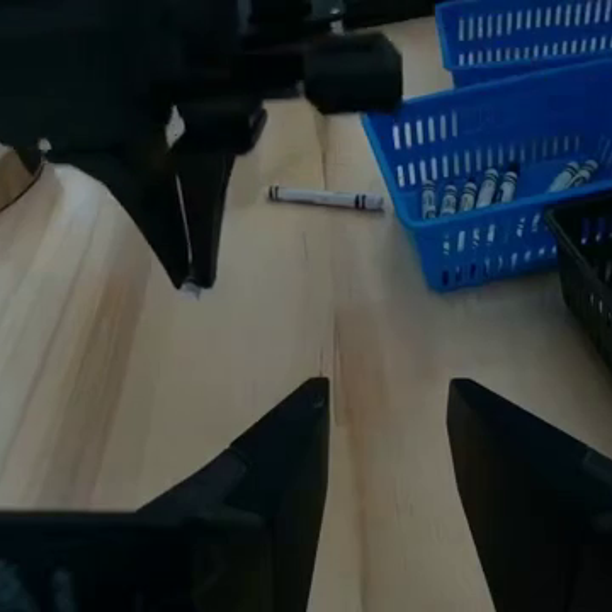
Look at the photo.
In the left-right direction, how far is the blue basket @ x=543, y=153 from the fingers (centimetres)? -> Roughly 11.1 centimetres right for the blue basket @ x=543, y=153.
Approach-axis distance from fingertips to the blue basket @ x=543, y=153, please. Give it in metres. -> Estimated 0.254 metres.
